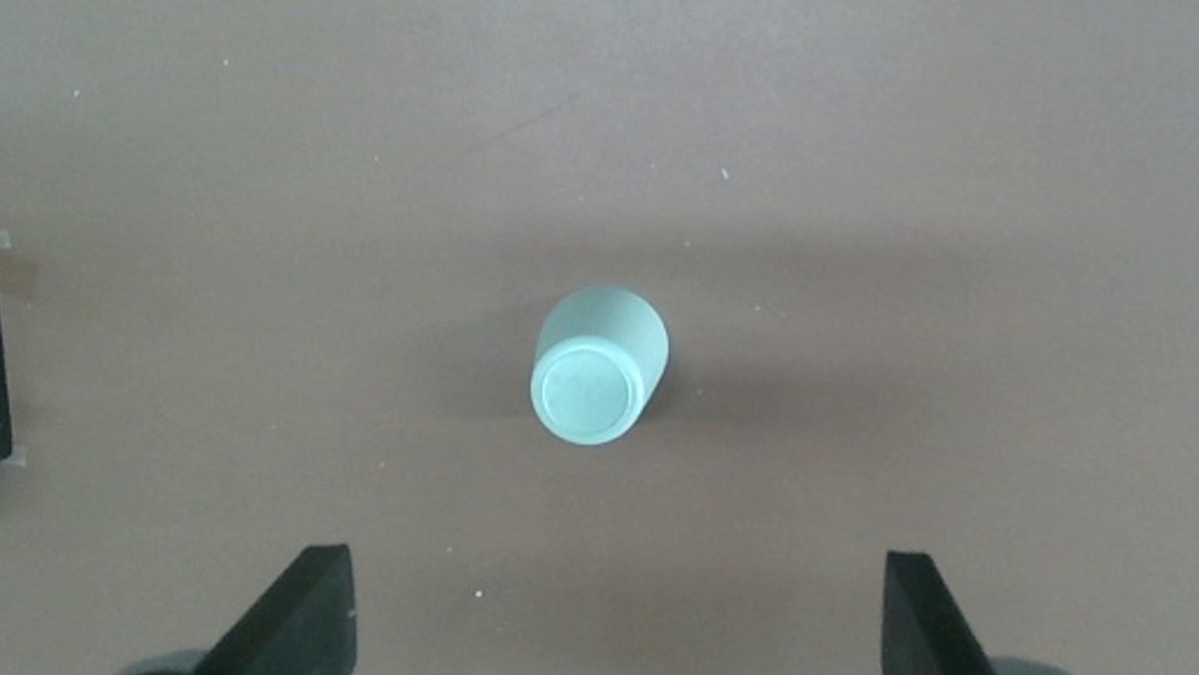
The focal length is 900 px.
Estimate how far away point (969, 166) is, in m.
0.51
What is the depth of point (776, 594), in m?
0.55
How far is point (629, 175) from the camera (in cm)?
51.3
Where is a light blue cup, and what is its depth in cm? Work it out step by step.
Location: (601, 345)
Edges: (541, 338), (650, 392)
Span in pixels = √((650 - 541)² + (392 - 338)²) = 122 px
Actual span ≈ 6.1 cm
Depth = focal length × actual span / span in pixels = 900 × 6.1 / 122 = 45.0 cm
